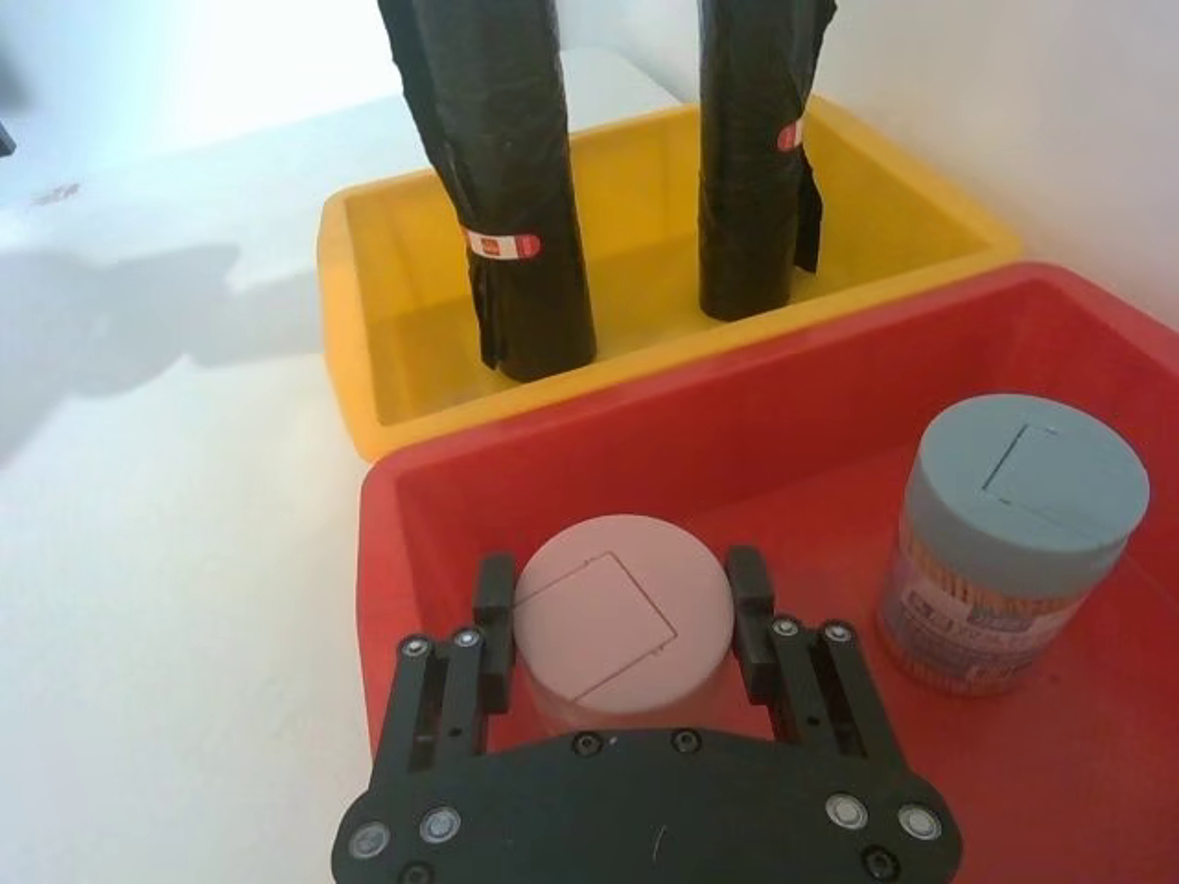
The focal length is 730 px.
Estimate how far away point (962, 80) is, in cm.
29.9
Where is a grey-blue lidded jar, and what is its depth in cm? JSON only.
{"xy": [1014, 505], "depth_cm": 16.2}
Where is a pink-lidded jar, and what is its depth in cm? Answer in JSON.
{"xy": [608, 636], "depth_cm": 15.8}
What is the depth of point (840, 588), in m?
0.239
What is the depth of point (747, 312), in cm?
33.0
